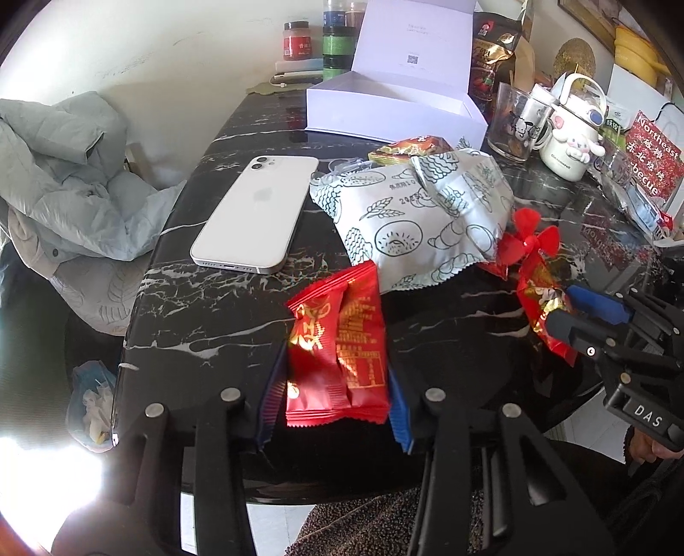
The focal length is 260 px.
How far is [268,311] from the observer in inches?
5.80

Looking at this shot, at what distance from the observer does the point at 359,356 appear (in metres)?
0.099

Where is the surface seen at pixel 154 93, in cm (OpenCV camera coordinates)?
(-51.7, -52.1, 49.0)

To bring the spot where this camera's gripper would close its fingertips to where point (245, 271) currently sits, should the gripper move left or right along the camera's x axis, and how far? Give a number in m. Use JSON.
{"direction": "left", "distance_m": 0.057}

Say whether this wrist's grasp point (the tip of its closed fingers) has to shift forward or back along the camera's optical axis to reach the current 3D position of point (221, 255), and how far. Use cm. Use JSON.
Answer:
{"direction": "forward", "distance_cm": 3.3}

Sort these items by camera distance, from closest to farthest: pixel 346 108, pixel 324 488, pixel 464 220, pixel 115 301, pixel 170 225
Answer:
1. pixel 324 488
2. pixel 464 220
3. pixel 170 225
4. pixel 346 108
5. pixel 115 301

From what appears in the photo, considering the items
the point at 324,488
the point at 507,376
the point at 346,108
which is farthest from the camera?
the point at 346,108

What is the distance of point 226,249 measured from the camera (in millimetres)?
167

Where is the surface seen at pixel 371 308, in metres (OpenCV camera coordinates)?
(0.017, 0.015, 0.114)

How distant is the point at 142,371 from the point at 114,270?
545mm

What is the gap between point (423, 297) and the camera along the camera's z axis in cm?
15.5

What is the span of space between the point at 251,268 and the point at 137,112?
81.2 centimetres

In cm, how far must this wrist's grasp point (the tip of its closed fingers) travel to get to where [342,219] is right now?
7.0

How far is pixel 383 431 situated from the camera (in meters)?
0.109

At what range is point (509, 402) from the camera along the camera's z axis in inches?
4.40

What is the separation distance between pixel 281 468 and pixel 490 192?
204 mm

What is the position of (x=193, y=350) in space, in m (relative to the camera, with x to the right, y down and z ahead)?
(-0.080, 0.044, 0.130)

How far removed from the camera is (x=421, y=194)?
14.0 centimetres

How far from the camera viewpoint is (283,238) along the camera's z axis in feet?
0.567

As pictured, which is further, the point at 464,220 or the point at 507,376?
the point at 464,220

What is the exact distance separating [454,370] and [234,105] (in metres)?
0.781

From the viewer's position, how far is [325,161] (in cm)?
25.4

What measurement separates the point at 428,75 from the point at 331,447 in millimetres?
545

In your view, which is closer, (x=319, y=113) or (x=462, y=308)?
(x=462, y=308)

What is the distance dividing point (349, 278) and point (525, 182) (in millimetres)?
310

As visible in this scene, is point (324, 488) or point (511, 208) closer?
point (324, 488)

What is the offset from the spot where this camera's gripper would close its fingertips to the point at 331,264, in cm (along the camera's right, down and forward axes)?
(-0.1, -4.0, 3.8)
